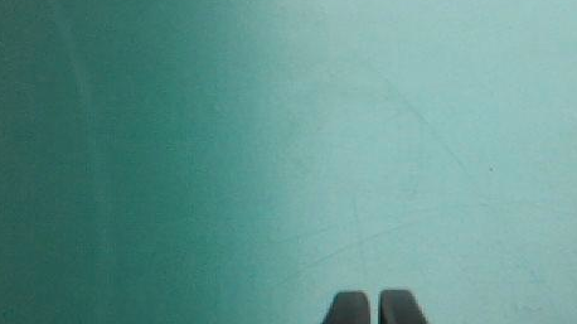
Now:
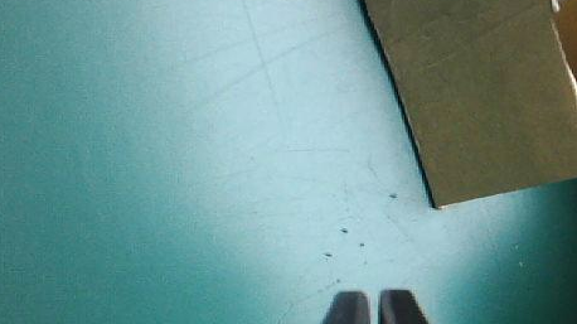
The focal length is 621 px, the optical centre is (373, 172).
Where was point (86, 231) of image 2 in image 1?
out of view
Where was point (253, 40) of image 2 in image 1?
[357, 225]
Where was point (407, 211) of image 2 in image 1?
out of view
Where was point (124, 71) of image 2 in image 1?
[264, 237]
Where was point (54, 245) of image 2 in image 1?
out of view
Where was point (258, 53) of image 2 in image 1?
[359, 234]
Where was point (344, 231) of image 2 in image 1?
out of view
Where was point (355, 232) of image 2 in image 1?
out of view
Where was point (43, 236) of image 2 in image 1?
out of view
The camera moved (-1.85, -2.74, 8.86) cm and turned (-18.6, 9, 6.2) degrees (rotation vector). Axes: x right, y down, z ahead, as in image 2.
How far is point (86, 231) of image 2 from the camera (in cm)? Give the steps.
In image 1: out of view, so can't triangulate
Depth by eye ≈ 27.1 cm
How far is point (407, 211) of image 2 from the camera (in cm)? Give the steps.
In image 1: out of view, so can't triangulate
Depth by eye ≈ 30.5 cm
